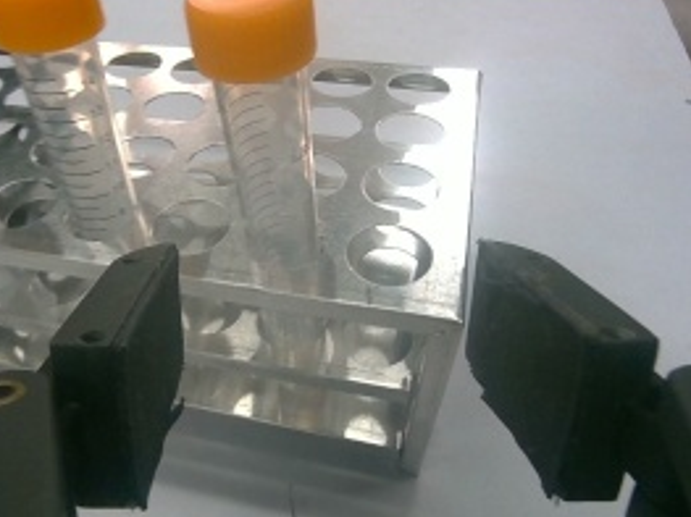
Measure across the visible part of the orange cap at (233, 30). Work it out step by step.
Actual size ≈ 2.1 cm
Endpoints: (190, 30), (313, 30)
Apparent size = 313 − 190 = 123 px
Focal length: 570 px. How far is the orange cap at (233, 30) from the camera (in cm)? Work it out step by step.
Depth = focal length × actual size / apparent size = 570 × 2.1 / 123 = 9.7 cm
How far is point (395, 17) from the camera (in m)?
0.363
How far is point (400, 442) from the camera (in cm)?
15.8
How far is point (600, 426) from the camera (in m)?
0.076
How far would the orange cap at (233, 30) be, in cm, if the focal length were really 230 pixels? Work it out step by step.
Depth = focal length × actual size / apparent size = 230 × 2.1 / 123 = 3.9 cm
